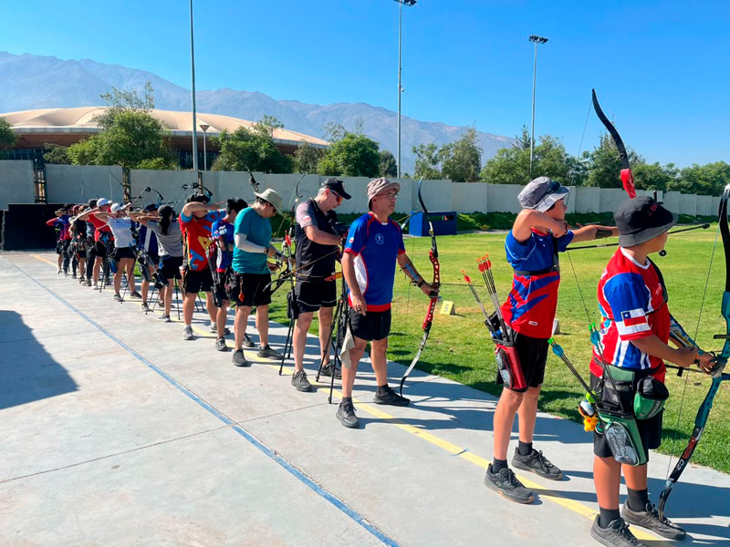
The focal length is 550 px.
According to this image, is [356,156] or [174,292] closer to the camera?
[174,292]

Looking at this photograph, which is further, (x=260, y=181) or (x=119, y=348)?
(x=260, y=181)

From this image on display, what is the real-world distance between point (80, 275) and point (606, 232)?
1240cm

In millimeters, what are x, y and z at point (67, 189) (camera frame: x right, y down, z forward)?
(-14300, -4064, 26562)

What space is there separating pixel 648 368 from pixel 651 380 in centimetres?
9

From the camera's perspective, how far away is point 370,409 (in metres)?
4.89

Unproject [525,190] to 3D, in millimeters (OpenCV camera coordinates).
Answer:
(966, -498, 3328)

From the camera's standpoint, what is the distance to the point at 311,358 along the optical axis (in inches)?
261

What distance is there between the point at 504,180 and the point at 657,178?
22365 millimetres

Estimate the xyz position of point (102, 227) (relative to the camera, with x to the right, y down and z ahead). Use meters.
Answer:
(-5.48, -0.96, 11.53)

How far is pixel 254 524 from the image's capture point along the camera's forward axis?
308 centimetres

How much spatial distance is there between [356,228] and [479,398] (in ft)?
6.82

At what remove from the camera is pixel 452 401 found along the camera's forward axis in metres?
5.09

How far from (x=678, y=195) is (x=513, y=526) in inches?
2805

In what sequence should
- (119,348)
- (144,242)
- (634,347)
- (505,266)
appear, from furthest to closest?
(505,266) > (144,242) > (119,348) > (634,347)

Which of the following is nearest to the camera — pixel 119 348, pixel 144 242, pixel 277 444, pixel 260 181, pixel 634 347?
pixel 634 347

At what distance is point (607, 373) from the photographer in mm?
2793

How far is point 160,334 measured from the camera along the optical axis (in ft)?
25.3

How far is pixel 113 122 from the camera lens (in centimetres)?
4612

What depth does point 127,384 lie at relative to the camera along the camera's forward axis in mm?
5512

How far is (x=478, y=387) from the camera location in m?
5.49

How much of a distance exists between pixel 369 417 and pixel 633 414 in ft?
8.02

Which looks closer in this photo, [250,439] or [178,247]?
[250,439]
